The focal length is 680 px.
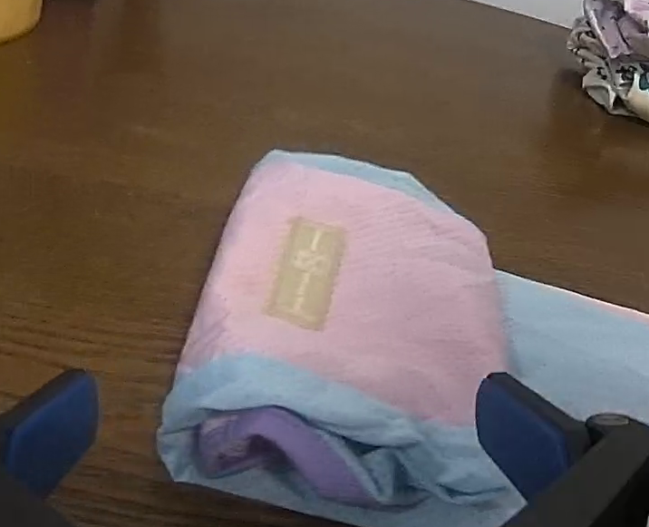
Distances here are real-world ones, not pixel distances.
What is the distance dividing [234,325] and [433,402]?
0.065m

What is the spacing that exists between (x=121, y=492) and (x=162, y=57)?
29.7 centimetres

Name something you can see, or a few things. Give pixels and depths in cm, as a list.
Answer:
- garment (344, 337): 21.5 cm

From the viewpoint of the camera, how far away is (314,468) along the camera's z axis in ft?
0.575

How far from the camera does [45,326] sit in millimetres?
223

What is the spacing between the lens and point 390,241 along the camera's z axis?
24.6 centimetres

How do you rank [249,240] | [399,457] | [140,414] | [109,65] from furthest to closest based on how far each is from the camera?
[109,65] → [249,240] → [140,414] → [399,457]

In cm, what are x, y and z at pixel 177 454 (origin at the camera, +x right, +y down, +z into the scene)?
(-4.2, 5.6, 18.8)

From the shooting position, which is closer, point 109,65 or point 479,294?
point 479,294

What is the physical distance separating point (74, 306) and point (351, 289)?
10.1cm

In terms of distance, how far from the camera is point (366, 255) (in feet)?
0.786

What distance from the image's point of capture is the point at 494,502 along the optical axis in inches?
7.98

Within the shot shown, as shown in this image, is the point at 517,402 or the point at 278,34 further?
the point at 278,34

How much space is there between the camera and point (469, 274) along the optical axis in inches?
9.74

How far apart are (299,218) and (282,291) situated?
0.035 m

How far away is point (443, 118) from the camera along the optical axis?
0.424 meters

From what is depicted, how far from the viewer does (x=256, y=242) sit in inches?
9.07

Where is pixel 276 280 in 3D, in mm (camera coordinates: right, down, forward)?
(-16, 6, 222)
